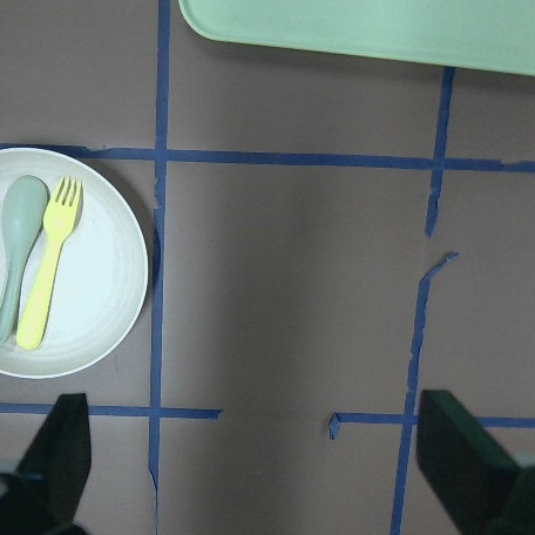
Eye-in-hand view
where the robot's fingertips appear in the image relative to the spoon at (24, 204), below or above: Below.
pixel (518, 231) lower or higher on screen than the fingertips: Higher.
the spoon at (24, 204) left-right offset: Left by 0.177 m.
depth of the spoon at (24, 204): 0.462 m.
